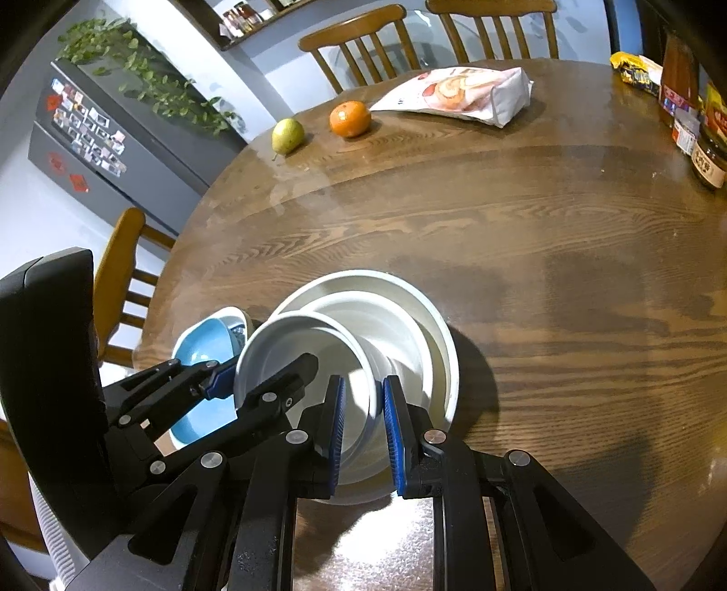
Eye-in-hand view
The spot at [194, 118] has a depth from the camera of 866 mm.
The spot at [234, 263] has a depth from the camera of 342 mm.
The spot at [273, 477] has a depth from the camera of 61 mm.
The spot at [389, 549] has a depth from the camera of 142 mm.
